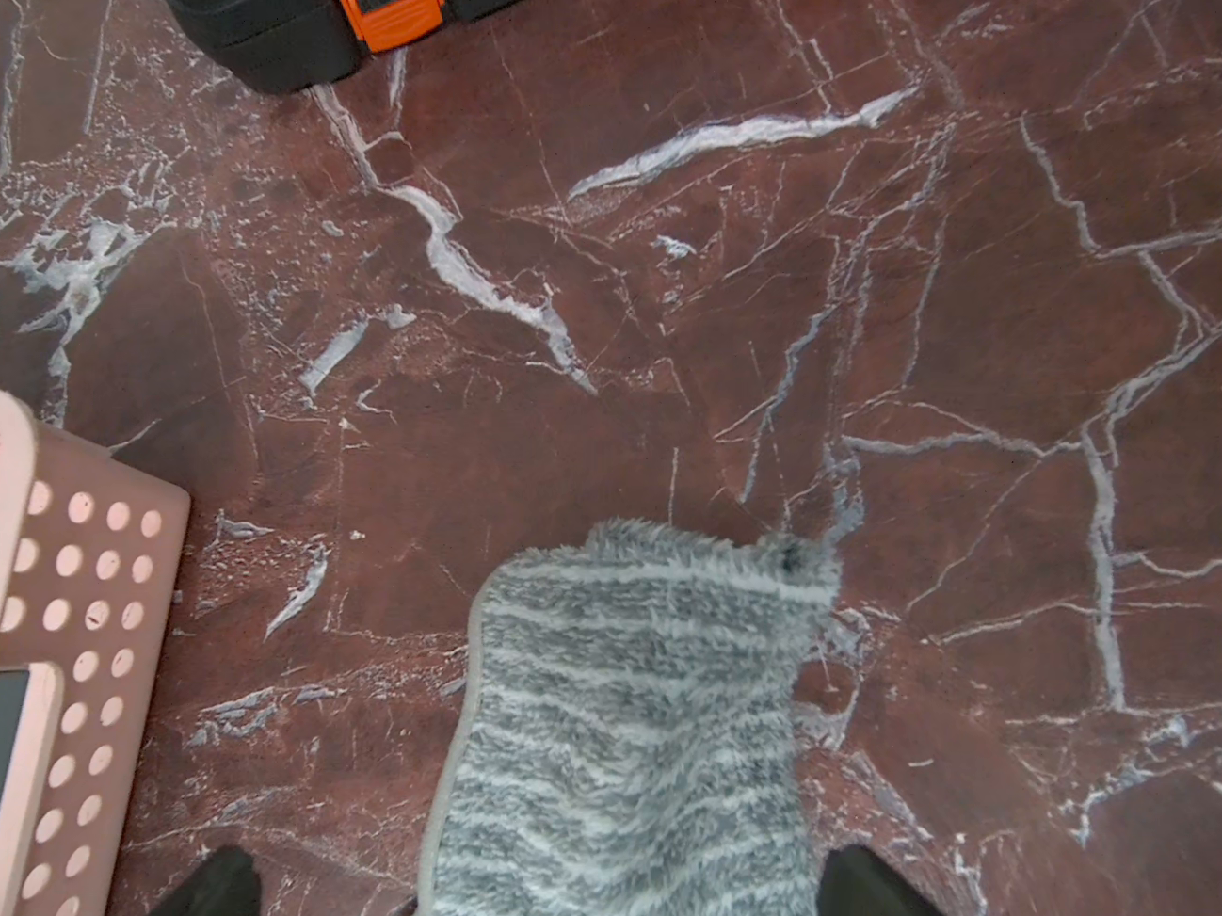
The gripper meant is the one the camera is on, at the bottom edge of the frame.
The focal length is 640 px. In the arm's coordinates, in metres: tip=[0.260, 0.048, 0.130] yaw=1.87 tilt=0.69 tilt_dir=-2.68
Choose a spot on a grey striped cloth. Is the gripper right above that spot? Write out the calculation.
Grey striped cloth: at (627, 792)
Where the gripper would land: (579, 785)
Offset right in the picture ≈ 0.013 m
Offset up in the picture ≈ 0.000 m
Picture right, in the arm's axes = (cos(yaw), sin(yaw)) = (cos(1.87), sin(1.87)) = (-0.295, 0.956)
Picture up, in the arm's axes = (-sin(yaw), cos(yaw)) = (-0.956, -0.295)
Move = offset right · picture right + offset up · picture up = 0.013 · (-0.295, 0.956) + 0.000 · (-0.956, -0.295) = (-0.004, 0.012) m
Target = tip + move = (0.260, 0.048) + (-0.004, 0.012) = (0.256, 0.060) m
Length of the move = √((-0.004)² + 0.012²) = 0.013 m
Lined up (within 0.02 m)? 0.013 < 0.02, so yes
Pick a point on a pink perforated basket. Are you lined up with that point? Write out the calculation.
Pink perforated basket: at (88, 597)
Where the gripper would land: (579, 785)
Offset right in the picture ≈ -0.146 m
Offset up in the picture ≈ 0.047 m
Picture right, in the arm's axes = (cos(yaw), sin(yaw)) = (cos(1.87), sin(1.87)) = (-0.295, 0.956)
Picture up, in the arm's axes = (-sin(yaw), cos(yaw)) = (-0.956, -0.295)
Move = offset right · picture right + offset up · picture up = -0.146 · (-0.295, 0.956) + 0.047 · (-0.956, -0.295) = (-0.002, -0.153) m
Target = tip + move = (0.260, 0.048) + (-0.002, -0.153) = (0.258, -0.105) m
Length of the move = √((-0.002)² + (-0.153)²) = 0.153 m
Lined up (within 0.02 m)? 0.153 ≥ 0.02, so no
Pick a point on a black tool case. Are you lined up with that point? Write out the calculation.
Black tool case: at (285, 19)
Where the gripper would land: (579, 785)
Offset right in the picture ≈ -0.103 m
Offset up in the picture ≈ 0.237 m
Picture right, in the arm's axes = (cos(yaw), sin(yaw)) = (cos(1.87), sin(1.87)) = (-0.295, 0.956)
Picture up, in the arm's axes = (-sin(yaw), cos(yaw)) = (-0.956, -0.295)
Move = offset right · picture right + offset up · picture up = -0.103 · (-0.295, 0.956) + 0.237 · (-0.956, -0.295) = (-0.196, -0.168) m
Target = tip + move = (0.260, 0.048) + (-0.196, -0.168) = (0.064, -0.120) m
Length of the move = √((-0.196)² + (-0.168)²) = 0.258 m
Lined up (within 0.02 m)? 0.258 ≥ 0.02, so no
